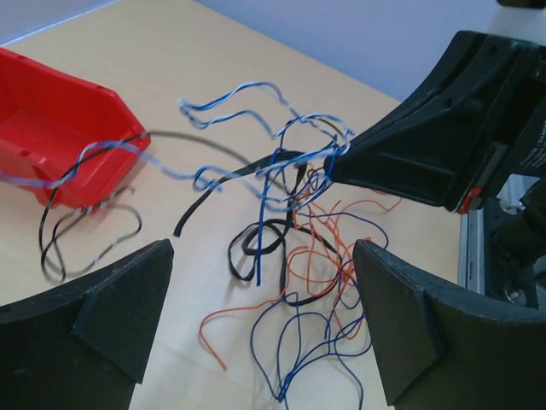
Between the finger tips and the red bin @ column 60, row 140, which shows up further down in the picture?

the finger tips

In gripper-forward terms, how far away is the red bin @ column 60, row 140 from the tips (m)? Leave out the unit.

0.23

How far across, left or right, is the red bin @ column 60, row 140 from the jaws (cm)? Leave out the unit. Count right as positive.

-25

